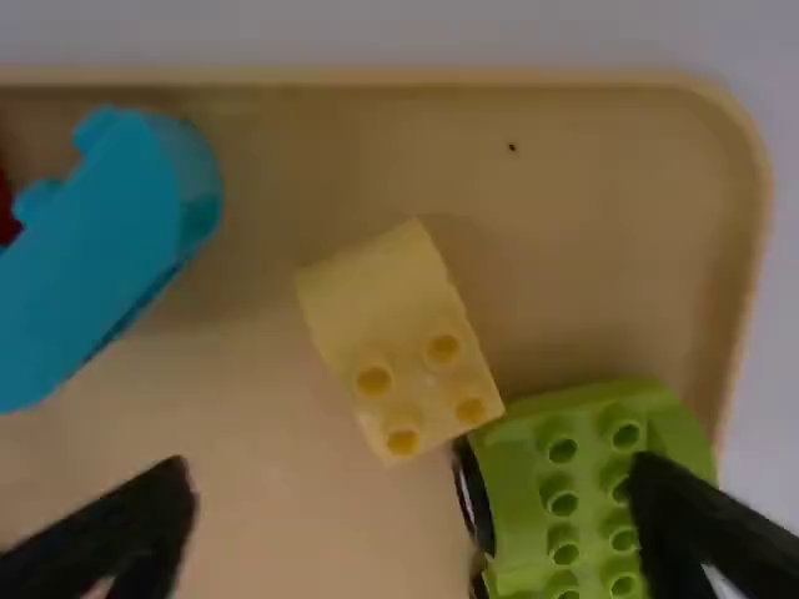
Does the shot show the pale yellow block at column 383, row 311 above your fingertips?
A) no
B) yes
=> B
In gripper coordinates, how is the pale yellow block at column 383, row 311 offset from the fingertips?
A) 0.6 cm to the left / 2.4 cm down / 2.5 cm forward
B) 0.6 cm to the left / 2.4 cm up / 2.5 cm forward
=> B
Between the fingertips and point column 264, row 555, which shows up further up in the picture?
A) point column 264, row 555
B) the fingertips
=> B
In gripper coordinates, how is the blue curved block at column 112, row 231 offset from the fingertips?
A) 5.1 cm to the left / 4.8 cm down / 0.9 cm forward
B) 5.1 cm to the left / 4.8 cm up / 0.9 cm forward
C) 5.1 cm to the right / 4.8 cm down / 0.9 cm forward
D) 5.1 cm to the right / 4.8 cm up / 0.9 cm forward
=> B
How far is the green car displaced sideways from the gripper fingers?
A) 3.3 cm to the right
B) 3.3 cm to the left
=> A
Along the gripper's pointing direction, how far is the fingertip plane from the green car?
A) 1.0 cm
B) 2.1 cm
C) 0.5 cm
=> B
